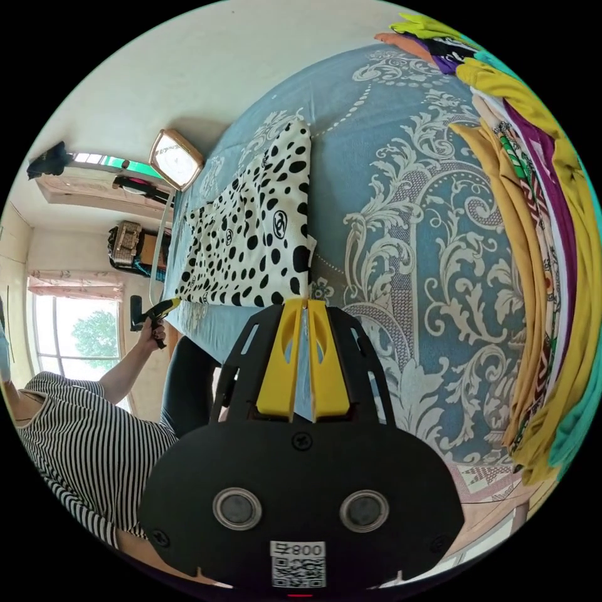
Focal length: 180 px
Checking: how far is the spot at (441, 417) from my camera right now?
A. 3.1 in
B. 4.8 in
B
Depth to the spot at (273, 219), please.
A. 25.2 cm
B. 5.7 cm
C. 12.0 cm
A
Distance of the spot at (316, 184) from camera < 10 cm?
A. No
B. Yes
A
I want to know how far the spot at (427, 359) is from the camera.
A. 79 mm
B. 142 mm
B
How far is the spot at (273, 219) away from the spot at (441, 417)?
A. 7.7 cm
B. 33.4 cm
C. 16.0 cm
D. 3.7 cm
B
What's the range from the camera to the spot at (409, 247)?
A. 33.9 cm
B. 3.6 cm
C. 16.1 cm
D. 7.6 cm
C
